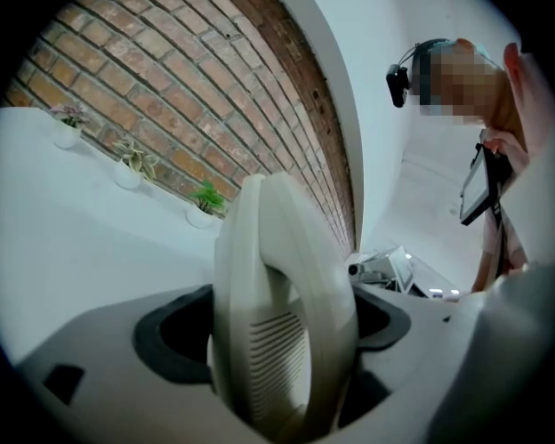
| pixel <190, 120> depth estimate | 25.4 cm |
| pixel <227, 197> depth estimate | 42.9 cm |
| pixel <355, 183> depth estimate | 86.0 cm |
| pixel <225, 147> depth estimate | 34.6 cm |
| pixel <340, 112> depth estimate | 46.4 cm |
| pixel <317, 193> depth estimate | 74.3 cm |
